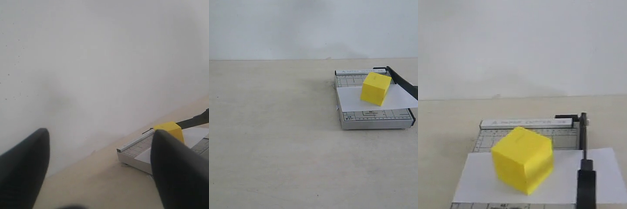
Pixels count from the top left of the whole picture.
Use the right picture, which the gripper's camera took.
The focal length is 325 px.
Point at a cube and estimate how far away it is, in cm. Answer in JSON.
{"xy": [522, 158], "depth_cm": 42.3}
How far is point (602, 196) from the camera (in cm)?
47.6
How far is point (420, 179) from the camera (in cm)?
57.2
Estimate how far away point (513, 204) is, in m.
0.448
